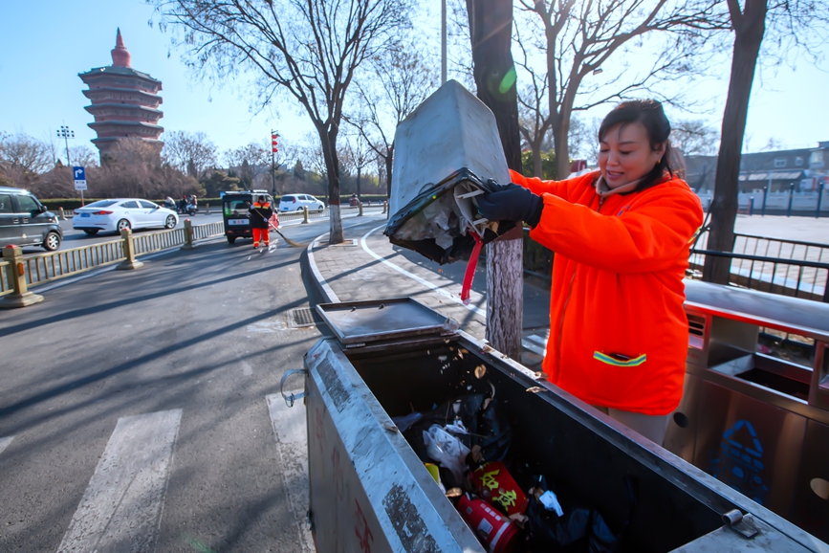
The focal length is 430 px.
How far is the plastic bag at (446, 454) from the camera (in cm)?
182.9
